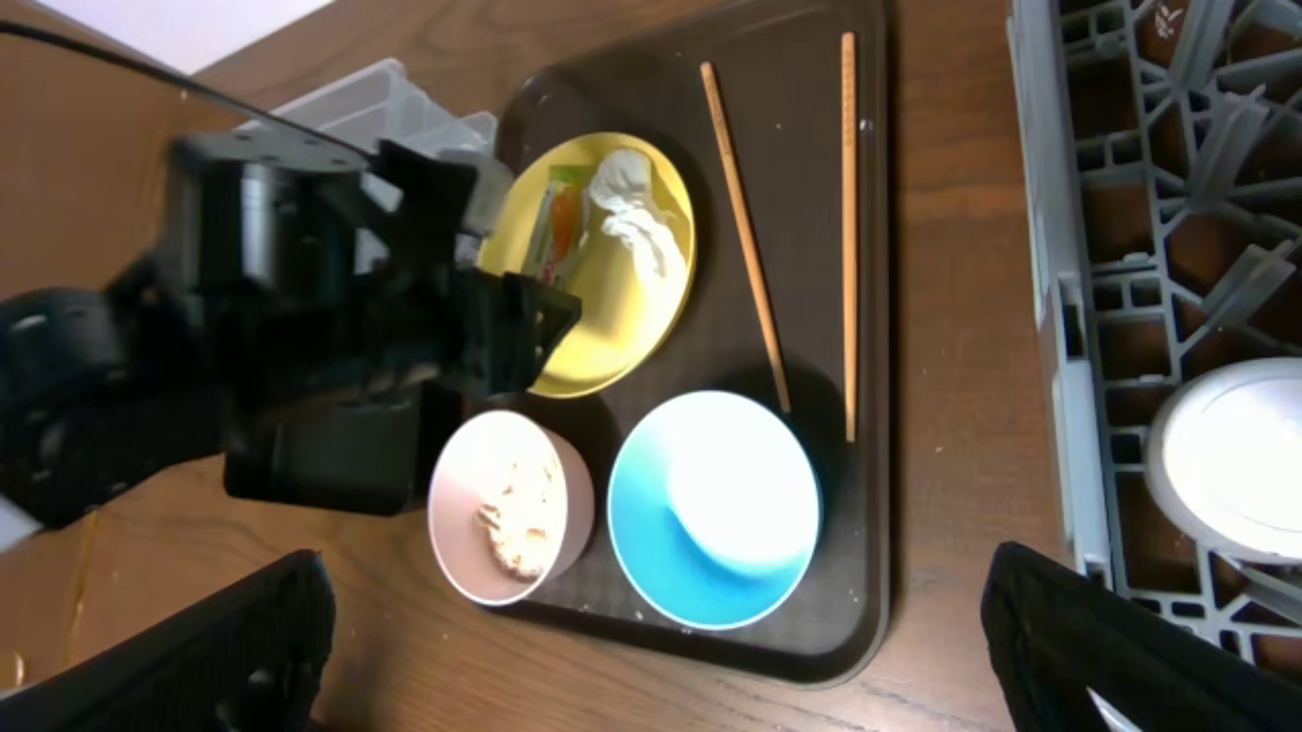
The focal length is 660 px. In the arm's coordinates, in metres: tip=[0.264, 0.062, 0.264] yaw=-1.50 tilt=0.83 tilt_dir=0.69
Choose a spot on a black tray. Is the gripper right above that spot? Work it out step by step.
Black tray: at (625, 90)
Where the gripper would land: (944, 539)
Offset right in the image ≈ -0.184 m
Offset up in the image ≈ 0.305 m
Image right, in the arm's axes = (cos(yaw), sin(yaw)) = (cos(-1.50), sin(-1.50)) = (0.071, -0.997)
Image up, in the arm's axes = (-sin(yaw), cos(yaw)) = (0.997, 0.071)
Move = offset right · image right + offset up · image up = -0.184 · (0.071, -0.997) + 0.305 · (0.997, 0.071) = (0.291, 0.205) m
Goal = tip + move = (0.264, 0.062) + (0.291, 0.205) = (0.555, 0.267) m
Distance to move = √(0.291² + 0.205²) = 0.356 m
Lined up (within 0.02 m)? 0.356 ≥ 0.02, so no
